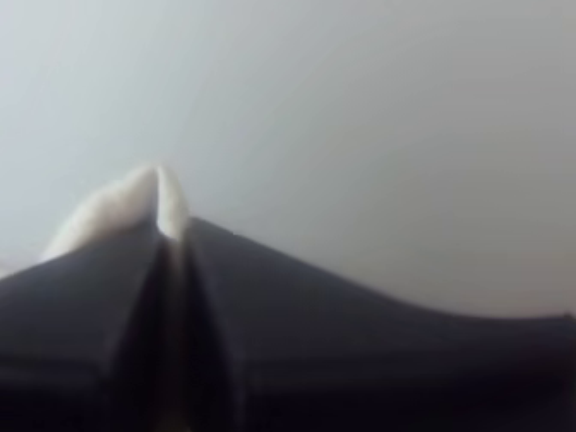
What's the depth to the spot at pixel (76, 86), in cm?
78.3 cm
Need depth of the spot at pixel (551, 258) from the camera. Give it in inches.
27.0 in
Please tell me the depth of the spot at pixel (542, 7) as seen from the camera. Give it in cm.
63.1 cm
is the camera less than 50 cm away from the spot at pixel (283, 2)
no
